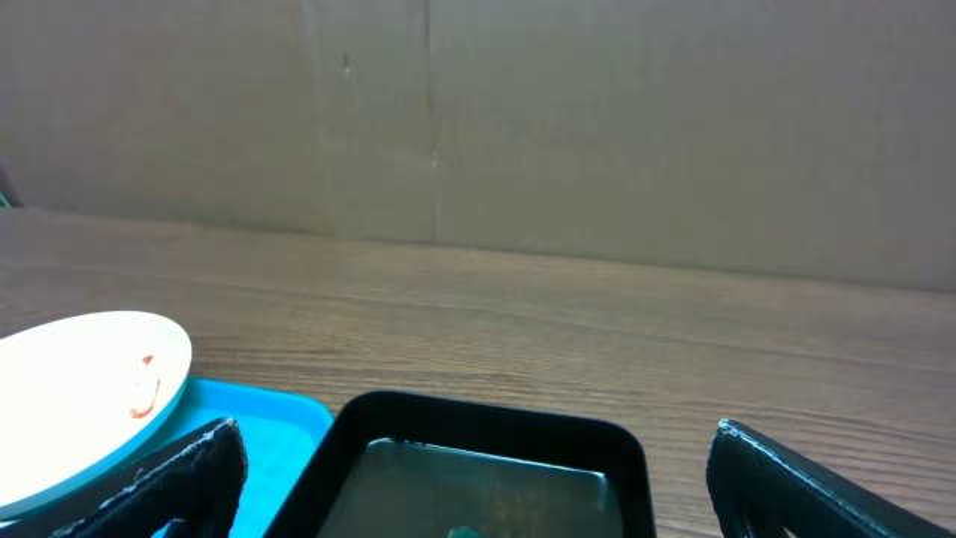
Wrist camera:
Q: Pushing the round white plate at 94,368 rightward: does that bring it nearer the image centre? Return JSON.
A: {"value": "yes"}
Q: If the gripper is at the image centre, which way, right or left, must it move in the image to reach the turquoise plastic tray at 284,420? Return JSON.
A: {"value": "left"}
